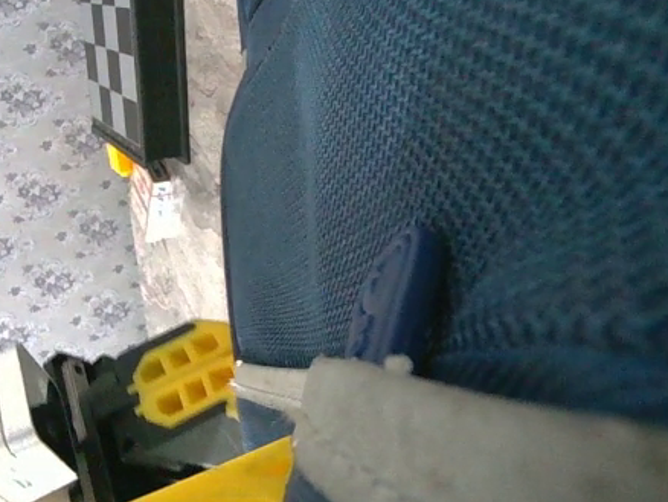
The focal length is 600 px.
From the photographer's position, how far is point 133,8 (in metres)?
0.489

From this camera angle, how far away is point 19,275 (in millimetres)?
723

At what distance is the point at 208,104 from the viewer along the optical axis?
50.1 cm

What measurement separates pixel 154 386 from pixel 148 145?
33.1cm

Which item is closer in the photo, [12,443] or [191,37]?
[12,443]

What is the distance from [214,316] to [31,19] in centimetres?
42.5

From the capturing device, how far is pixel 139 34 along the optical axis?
49.4 cm

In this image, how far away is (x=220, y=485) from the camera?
74mm

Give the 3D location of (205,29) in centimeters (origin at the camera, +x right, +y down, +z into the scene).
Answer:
(-10.5, -18.1, 47.8)

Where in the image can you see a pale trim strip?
[475, 479]

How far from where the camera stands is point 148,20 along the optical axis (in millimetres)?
493

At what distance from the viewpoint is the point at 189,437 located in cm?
24.2

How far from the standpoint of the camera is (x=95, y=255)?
0.769 m

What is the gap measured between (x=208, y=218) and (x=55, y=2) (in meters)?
0.372

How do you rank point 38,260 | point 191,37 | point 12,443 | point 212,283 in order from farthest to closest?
point 38,260 > point 212,283 > point 191,37 > point 12,443

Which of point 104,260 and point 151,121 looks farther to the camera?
point 104,260

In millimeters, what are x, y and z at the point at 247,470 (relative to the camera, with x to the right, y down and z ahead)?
(-11, 28, 77)

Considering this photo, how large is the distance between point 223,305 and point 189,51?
232 millimetres
